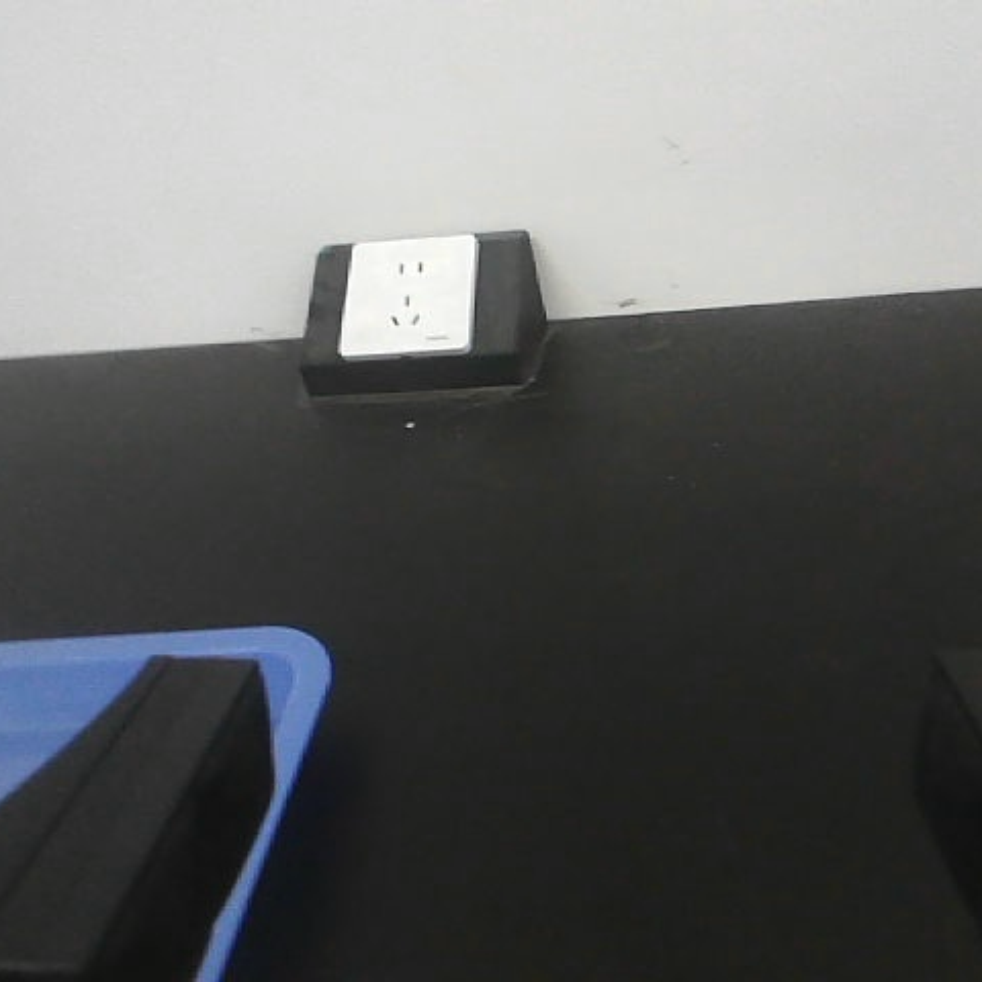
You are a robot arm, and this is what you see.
Centering the tool tip on the blue tray located at (17, 696) calls for a sideways translation of 9 inches to the left.
The along-axis distance from the fingertips to the blue tray located at (17, 696) works out to 10 inches.
